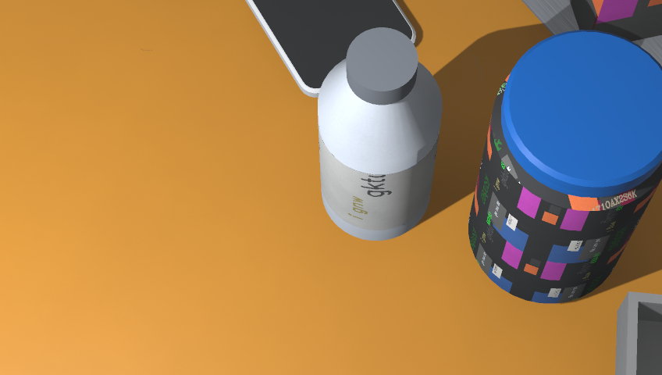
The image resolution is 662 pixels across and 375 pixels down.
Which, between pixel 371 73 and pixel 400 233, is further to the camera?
pixel 400 233

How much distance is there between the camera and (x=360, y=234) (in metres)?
0.700

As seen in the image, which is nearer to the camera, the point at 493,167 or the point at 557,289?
the point at 493,167

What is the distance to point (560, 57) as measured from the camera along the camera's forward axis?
57.4 centimetres

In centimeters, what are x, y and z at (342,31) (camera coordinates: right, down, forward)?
(0.6, -8.3, 74.0)

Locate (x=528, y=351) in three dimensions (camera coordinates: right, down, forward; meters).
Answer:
(0.097, 0.080, 0.681)

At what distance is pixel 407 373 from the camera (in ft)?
2.223

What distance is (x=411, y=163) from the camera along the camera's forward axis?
62.3cm

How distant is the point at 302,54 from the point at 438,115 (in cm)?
13.9

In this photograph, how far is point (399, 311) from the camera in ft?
2.263

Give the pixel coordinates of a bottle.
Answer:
[378,136]

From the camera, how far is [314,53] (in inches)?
28.96

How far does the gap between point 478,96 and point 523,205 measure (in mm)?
155

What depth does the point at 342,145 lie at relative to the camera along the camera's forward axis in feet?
2.011

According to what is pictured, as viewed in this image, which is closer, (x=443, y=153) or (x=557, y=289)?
(x=557, y=289)

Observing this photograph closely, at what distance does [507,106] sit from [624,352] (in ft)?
0.511

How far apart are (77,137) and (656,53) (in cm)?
30.8

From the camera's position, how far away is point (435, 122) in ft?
2.020
